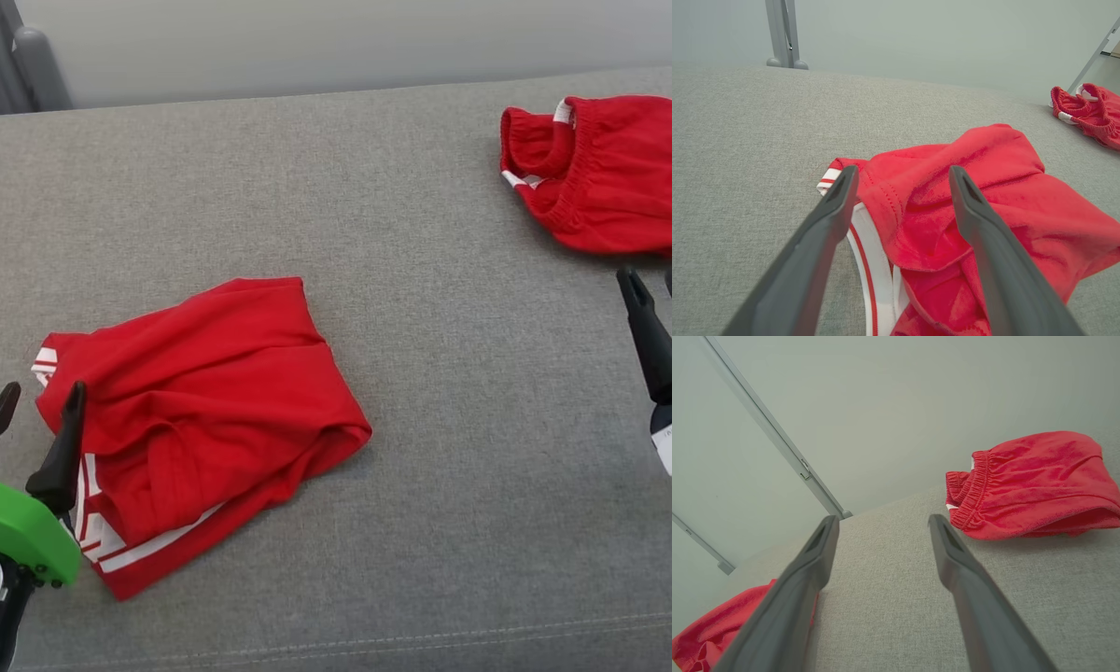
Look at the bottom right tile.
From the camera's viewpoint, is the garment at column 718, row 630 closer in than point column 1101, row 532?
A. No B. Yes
A
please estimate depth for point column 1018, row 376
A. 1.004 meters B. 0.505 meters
B
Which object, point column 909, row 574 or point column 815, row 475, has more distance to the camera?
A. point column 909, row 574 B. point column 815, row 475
B
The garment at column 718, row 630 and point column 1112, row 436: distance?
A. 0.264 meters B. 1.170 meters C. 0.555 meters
C
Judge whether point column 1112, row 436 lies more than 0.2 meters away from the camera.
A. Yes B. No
A
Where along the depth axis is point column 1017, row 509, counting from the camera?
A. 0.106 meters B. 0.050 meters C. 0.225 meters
C
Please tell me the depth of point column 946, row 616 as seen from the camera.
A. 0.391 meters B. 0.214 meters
B
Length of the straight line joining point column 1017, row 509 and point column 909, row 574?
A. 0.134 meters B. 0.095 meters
A
